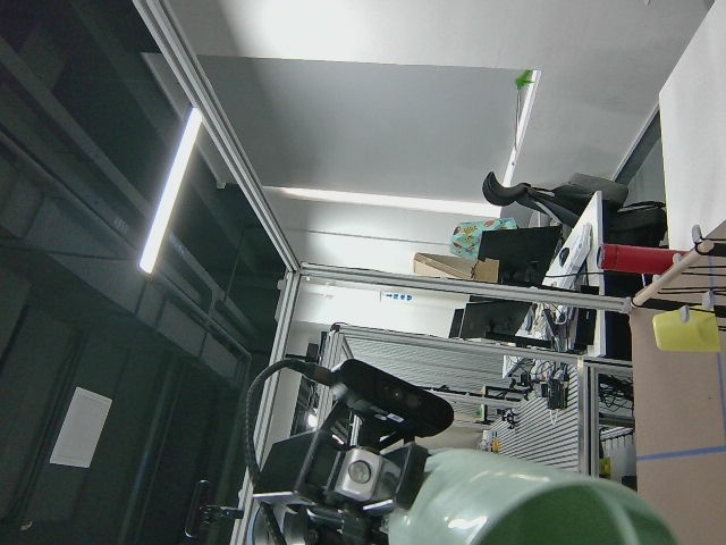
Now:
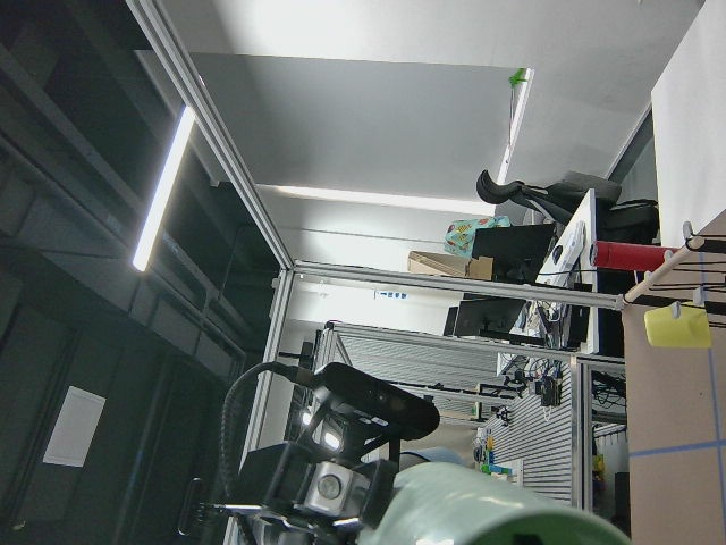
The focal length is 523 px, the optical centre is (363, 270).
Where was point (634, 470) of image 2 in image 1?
[642, 474]
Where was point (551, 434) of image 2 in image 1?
[558, 437]
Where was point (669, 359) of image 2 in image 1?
[678, 362]
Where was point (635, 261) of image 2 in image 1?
[643, 264]
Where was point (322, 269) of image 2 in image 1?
[328, 271]
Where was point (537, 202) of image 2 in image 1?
[543, 204]
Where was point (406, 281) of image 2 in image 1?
[412, 283]
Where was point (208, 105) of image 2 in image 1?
[215, 106]
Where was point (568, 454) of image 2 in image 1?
[575, 458]
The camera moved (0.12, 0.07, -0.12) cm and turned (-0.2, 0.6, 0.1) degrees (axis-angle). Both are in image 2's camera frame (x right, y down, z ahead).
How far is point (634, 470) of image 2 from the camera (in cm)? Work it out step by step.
Same point in image 1: (642, 474)
Lens distortion: small
With the camera's turn undone = (642, 474) rotated by (0.2, -0.6, -0.1) degrees = (635, 470)
Shift in x = 635 - 634 = 1 px, too small to triangulate
Estimated depth: about 122.2 cm
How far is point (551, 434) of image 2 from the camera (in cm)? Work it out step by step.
Same point in image 1: (558, 437)
Lens distortion: small
With the camera's turn undone = (558, 437) rotated by (0.2, -0.6, -0.1) degrees = (552, 434)
Shift in x = 552 - 551 = 1 px, too small to triangulate
Estimated depth: about 208.5 cm
